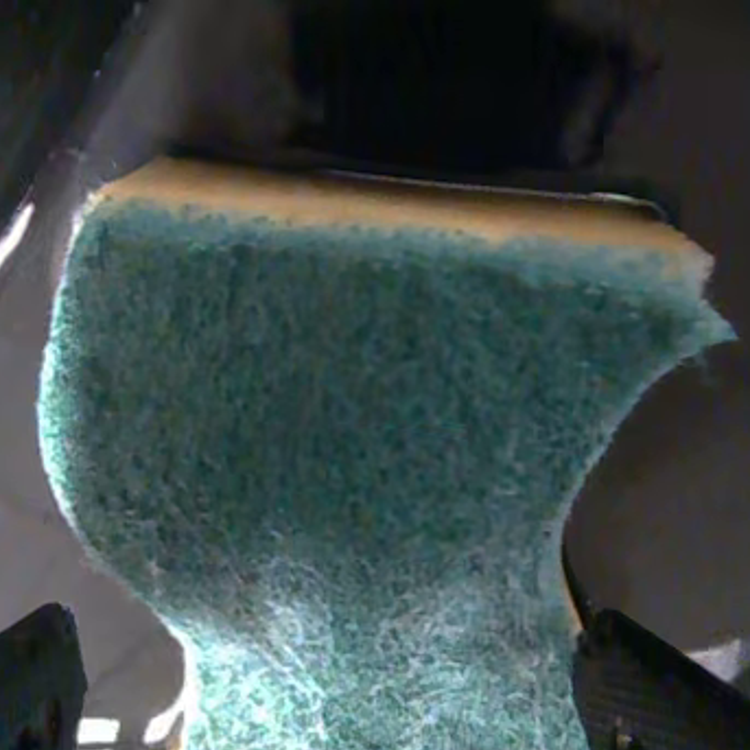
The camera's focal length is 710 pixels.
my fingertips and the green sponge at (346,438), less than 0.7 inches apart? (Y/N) N
